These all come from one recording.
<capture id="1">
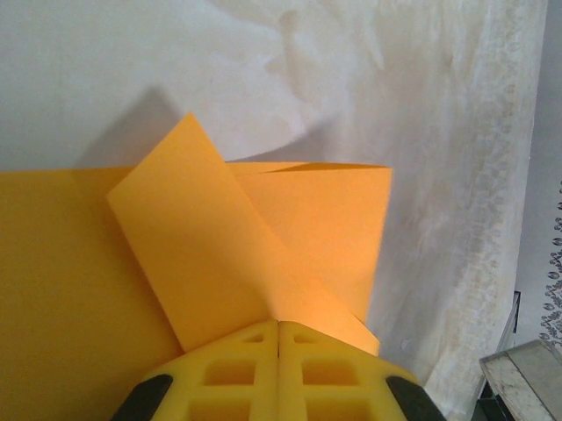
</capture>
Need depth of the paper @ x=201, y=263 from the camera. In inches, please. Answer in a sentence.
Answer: From where the picture was taken, the paper @ x=201, y=263 is about 2.8 inches away.
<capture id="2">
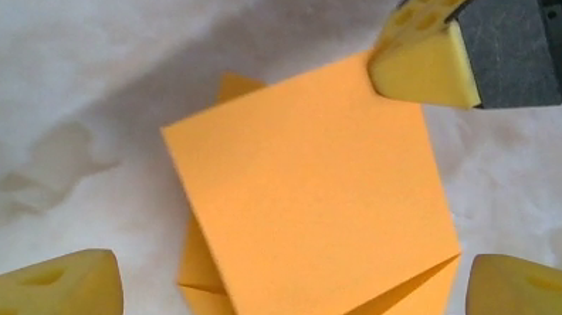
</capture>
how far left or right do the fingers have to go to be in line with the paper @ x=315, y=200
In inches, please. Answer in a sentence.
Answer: The lateral move that lines the hand up with the paper @ x=315, y=200 is 0.3 inches to the right.
